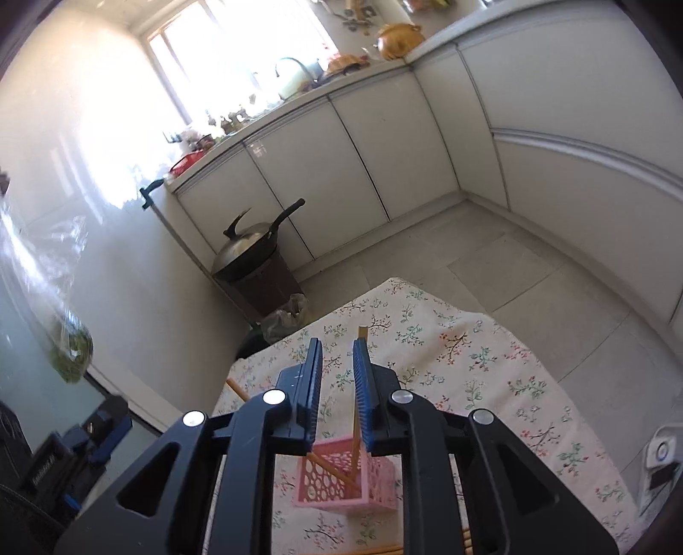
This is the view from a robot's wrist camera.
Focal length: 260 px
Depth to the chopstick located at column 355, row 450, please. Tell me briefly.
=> The camera is 214mm from the chopstick located at column 355, row 450.
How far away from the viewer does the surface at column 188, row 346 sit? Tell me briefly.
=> Its depth is about 747mm.
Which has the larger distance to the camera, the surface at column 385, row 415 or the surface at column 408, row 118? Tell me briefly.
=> I think the surface at column 408, row 118.
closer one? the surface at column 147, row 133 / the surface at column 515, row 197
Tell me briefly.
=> That would be the surface at column 515, row 197.
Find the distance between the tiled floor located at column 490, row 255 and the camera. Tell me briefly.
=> Approximately 831mm.
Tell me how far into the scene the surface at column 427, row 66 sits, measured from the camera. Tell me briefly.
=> Roughly 722mm.
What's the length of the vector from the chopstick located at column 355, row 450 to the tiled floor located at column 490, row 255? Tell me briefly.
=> About 857mm.
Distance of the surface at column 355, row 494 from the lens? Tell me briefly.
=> It's about 215mm away.
